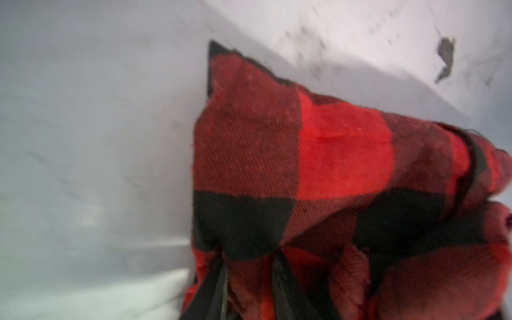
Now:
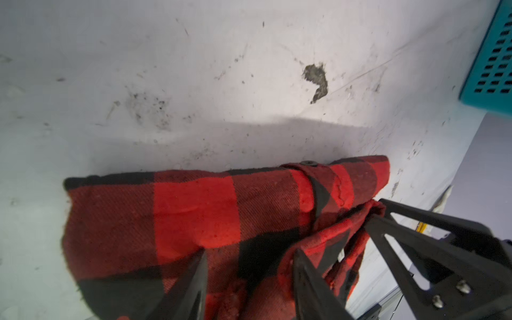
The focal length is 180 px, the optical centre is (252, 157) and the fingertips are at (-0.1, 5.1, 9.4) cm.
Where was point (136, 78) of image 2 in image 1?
[311, 12]
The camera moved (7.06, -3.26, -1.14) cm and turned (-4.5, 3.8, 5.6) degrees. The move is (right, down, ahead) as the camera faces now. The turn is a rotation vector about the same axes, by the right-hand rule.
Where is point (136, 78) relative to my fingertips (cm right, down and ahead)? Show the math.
Match in image 1: (311, 12)
Lens distortion: small
With the camera's turn undone = (311, 12) rotated by (4.5, -3.8, -5.6) degrees = (286, -15)
Disparity in x = 286 - 136 = 150 px
Pixels from centre = 286 - 252 = 34 px
Depth = (focal length * move right - pixels from centre * move ahead) / disparity = (180 * 7.06 - 34 * (-1.14)) / 150 = (1270.8 - (-38.76)) / 150 = 1309.56 / 150 = 8.7 cm
Right of the camera ≈ -5.6 cm
Down from the camera ≈ -3.6 cm
From the fingertips = (right, down, depth) - fingertips = (-5.6, -3.6, 8.7) - (-0.1, 5.1, 9.4) = (-5.5, -8.7, -0.7) cm
If I closed now, would that point be between the fingertips? no
